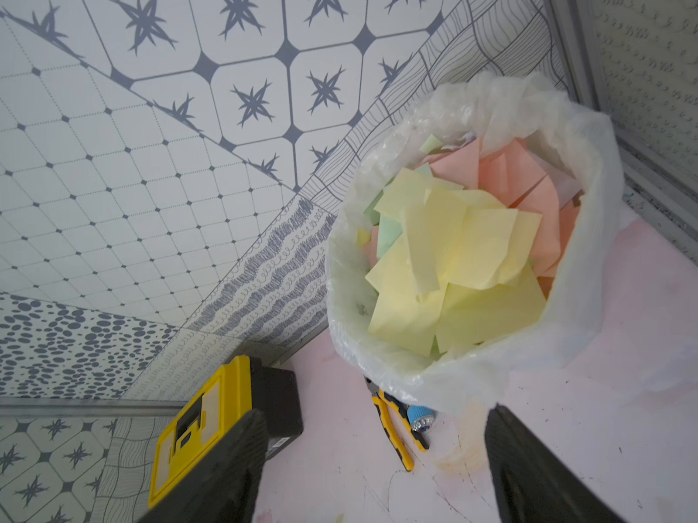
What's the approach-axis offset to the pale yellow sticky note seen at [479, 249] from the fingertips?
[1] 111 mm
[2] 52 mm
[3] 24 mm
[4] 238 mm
1
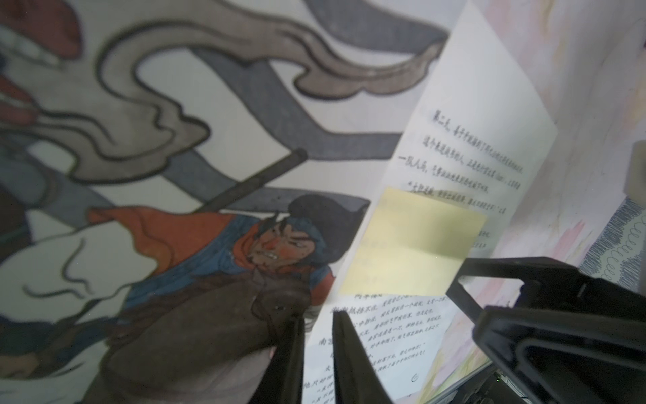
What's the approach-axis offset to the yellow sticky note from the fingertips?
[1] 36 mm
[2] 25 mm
1
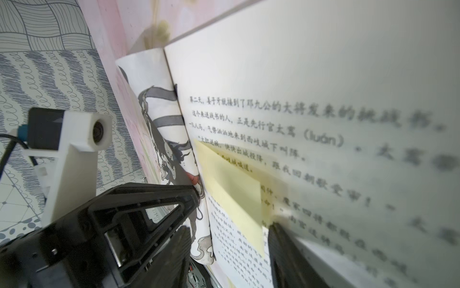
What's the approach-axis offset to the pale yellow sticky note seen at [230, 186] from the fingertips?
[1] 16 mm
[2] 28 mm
2
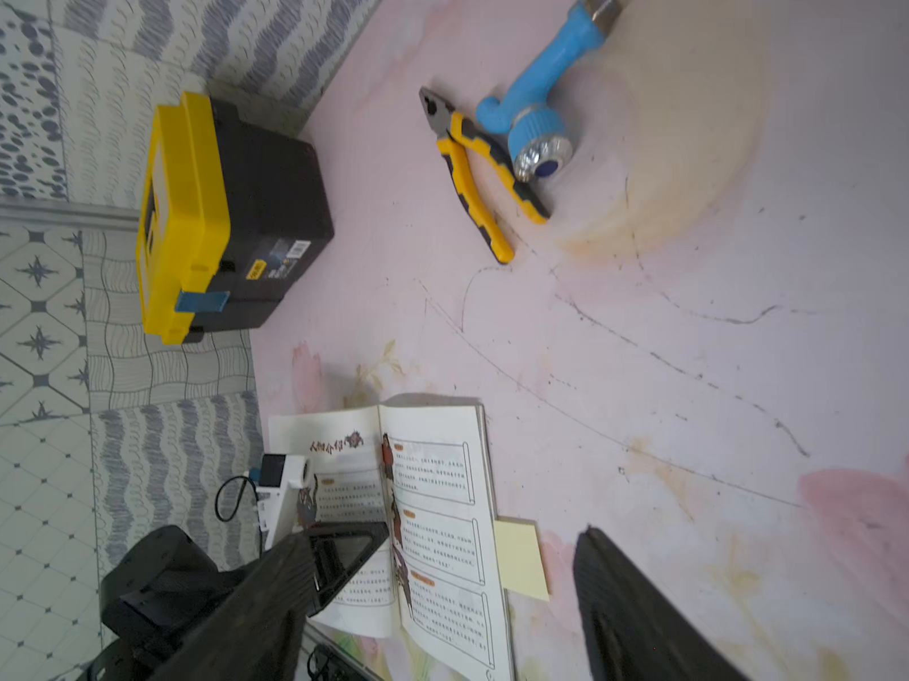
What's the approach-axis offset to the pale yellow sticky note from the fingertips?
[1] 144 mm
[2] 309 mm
1
